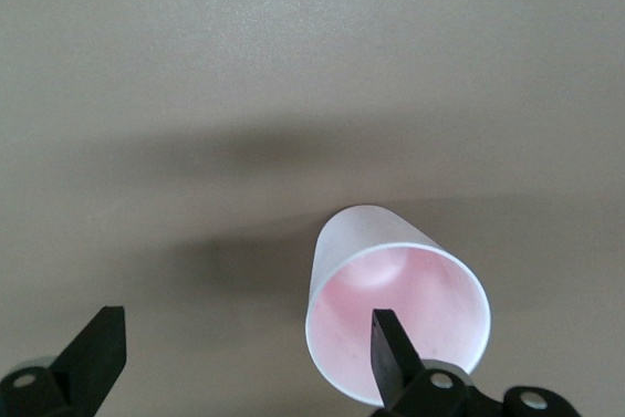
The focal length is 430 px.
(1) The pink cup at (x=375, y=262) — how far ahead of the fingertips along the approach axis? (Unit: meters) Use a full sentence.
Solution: In the gripper's forward direction, the gap from the tips to the pink cup at (x=375, y=262) measures 0.091 meters.
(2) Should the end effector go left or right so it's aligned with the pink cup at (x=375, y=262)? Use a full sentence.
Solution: The pink cup at (x=375, y=262) is positioned to the gripper's right.
